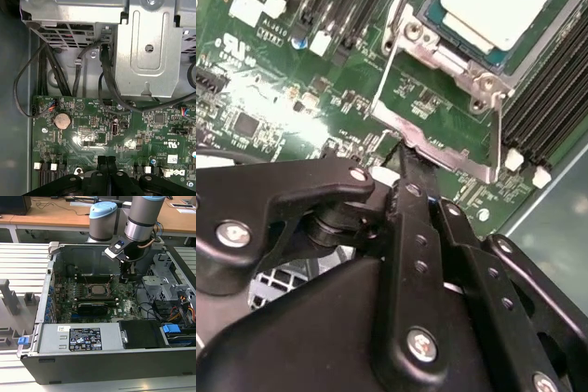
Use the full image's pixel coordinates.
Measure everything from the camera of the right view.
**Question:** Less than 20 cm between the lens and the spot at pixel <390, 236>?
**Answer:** Yes

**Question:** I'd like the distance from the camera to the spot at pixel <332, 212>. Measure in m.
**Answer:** 0.112 m

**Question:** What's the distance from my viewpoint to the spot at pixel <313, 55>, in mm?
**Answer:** 180 mm

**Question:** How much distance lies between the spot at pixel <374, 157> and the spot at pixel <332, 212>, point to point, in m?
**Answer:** 0.101 m

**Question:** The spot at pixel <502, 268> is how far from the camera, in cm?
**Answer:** 10.1 cm

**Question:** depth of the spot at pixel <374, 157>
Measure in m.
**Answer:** 0.209 m

